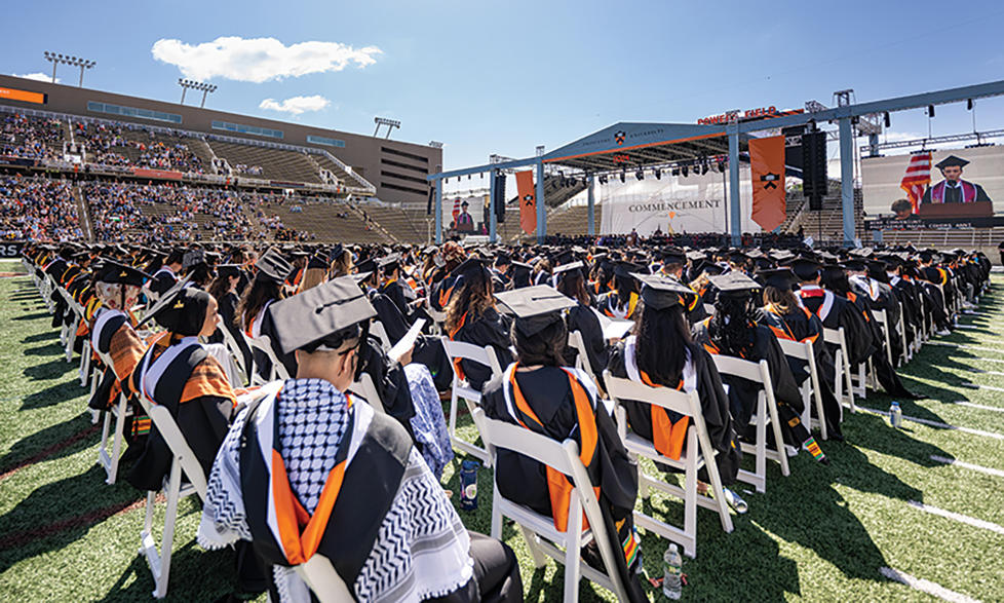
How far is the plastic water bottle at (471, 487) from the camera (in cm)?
313.3
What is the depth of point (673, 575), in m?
2.369
